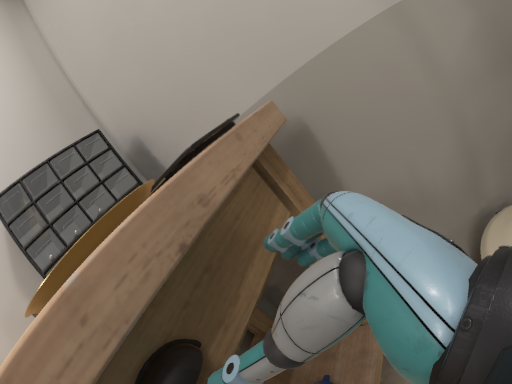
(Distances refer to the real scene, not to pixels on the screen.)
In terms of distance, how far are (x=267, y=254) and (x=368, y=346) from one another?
1.571ft

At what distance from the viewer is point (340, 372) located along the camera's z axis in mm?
468

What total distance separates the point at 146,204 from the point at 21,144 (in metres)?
0.802

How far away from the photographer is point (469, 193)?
17.00 inches

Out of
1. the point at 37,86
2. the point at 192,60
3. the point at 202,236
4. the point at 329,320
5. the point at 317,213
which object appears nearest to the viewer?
the point at 329,320

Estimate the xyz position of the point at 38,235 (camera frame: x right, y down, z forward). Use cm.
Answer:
(-50.3, 10.1, 35.8)

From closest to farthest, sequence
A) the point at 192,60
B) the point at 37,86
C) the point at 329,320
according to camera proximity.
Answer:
the point at 329,320 < the point at 192,60 < the point at 37,86

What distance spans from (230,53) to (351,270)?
540 millimetres

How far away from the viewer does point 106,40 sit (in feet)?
1.762

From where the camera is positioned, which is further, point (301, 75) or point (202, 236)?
point (301, 75)

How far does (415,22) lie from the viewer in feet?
0.970

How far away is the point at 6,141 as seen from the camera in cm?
43.3

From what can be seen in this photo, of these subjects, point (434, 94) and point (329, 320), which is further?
point (434, 94)

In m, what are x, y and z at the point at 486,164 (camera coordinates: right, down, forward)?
(0.585, -0.070, 0.374)

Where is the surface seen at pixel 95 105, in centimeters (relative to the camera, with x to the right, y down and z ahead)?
(-63.2, -34.1, 71.2)

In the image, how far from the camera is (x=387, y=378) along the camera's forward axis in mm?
509

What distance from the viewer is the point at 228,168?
9.41 inches

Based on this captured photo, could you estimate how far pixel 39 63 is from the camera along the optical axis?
573mm

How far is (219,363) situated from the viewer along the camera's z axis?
0.188 m

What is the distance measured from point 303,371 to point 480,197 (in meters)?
0.721

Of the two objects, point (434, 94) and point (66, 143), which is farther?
point (66, 143)

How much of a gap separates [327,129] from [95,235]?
0.495 metres

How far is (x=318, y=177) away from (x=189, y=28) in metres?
0.510
